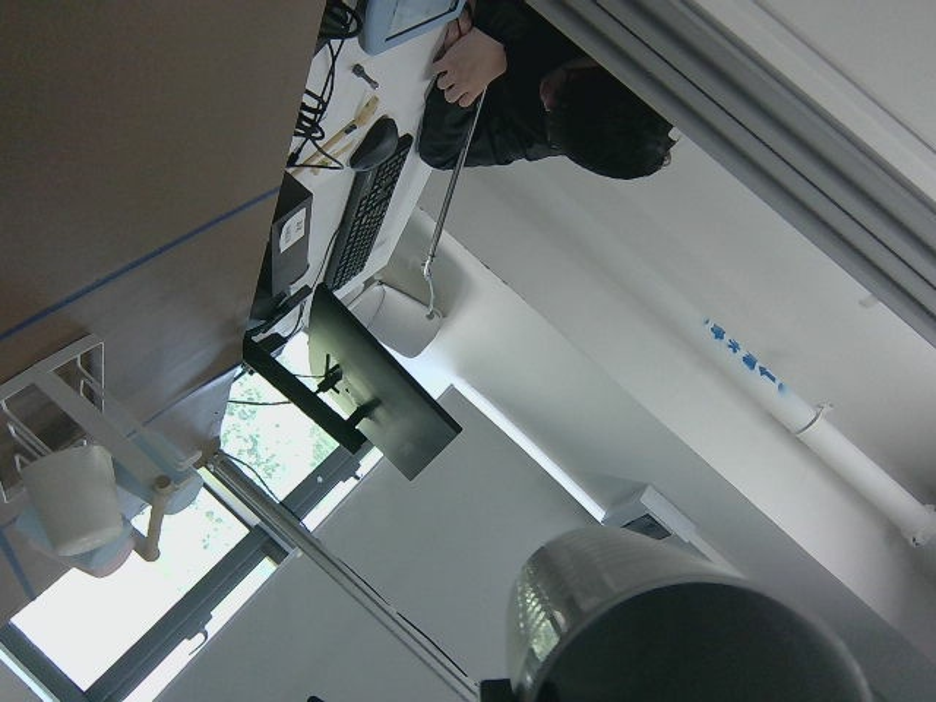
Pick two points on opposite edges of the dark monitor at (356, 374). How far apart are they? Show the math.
Actual size ≈ 31.4 cm
Edges: (308, 324), (435, 456)
Size in the image = √((435 − 308)² + (456 − 324)²) = 183 px
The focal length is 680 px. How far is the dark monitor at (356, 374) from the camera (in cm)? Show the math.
Depth = focal length × actual size / size in the image = 680 × 31.4 / 183 = 116.7 cm
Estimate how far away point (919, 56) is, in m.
1.953
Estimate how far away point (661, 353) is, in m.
2.494
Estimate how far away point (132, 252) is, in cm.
64.1
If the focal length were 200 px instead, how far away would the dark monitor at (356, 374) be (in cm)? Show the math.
Depth = focal length × actual size / size in the image = 200 × 31.4 / 183 = 34.3 cm
